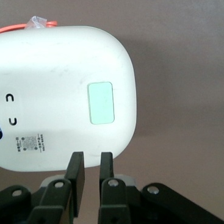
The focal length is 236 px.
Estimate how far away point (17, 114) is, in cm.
24.4
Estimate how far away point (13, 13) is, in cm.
40.8
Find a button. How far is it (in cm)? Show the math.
Pixel: (101, 103)
Edge pixels: (99, 82), (102, 123)
Size in pixels = √((102 − 99)² + (123 − 82)²) = 41 px
Real size ≈ 4.4 cm
Depth = focal length × real size ÷ size in pixels = 236 × 4.4 ÷ 41 = 25.3 cm
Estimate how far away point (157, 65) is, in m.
0.426
